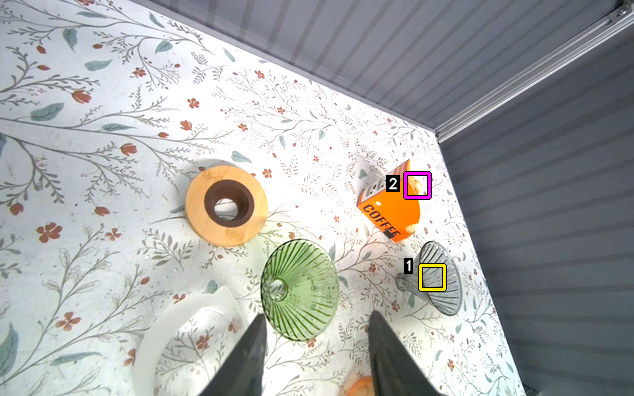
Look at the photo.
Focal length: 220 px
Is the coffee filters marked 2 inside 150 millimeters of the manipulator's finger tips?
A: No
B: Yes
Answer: A
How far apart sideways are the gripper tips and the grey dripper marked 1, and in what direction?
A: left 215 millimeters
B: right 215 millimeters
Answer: B
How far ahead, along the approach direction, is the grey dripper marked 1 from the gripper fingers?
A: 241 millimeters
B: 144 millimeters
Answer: A
